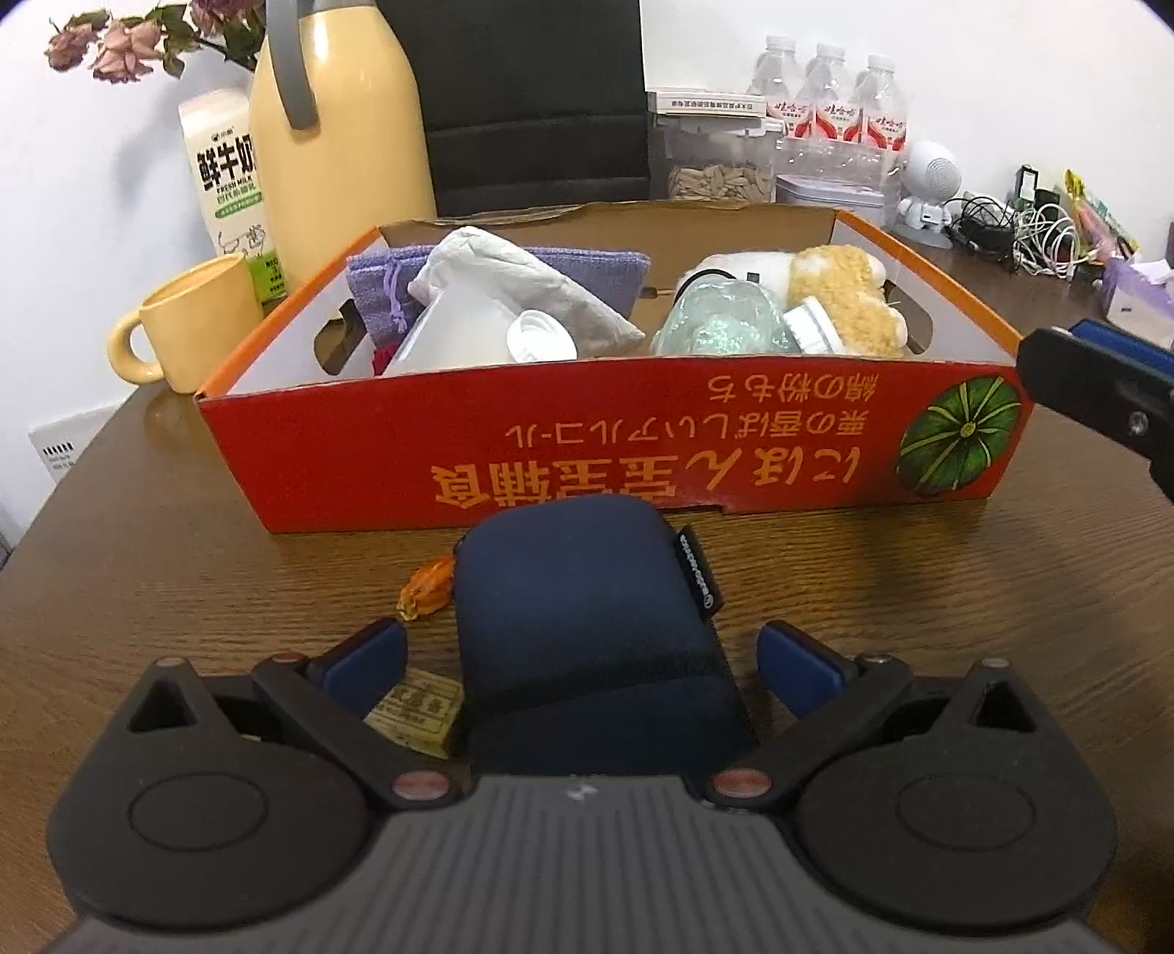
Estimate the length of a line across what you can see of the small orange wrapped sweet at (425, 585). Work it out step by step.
True size ≈ 1.6 cm
Opposite edges: (417, 568), (439, 611)
Apparent size = sqrt((439 - 417)^2 + (611 - 568)^2) = 48 px
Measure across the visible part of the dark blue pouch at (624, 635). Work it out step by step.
True size ≈ 6.8 cm
Opposite edges: (457, 635), (716, 635)
Apparent size = 716 - 457 = 259 px
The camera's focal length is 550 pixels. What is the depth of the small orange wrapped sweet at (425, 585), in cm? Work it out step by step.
Distance = focal length * true size / apparent size = 550 * 1.6 / 48 = 18.3 cm
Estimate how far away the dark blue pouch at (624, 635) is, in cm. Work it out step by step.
Distance = focal length * true size / apparent size = 550 * 6.8 / 259 = 14.4 cm
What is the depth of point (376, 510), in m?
0.20
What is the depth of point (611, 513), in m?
0.16
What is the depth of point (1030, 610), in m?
0.15
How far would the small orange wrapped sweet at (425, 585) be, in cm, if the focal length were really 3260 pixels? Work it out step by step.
Distance = focal length * true size / apparent size = 3260 * 1.6 / 48 = 108.7 cm
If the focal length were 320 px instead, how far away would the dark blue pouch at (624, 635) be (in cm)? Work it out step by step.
Distance = focal length * true size / apparent size = 320 * 6.8 / 259 = 8.4 cm
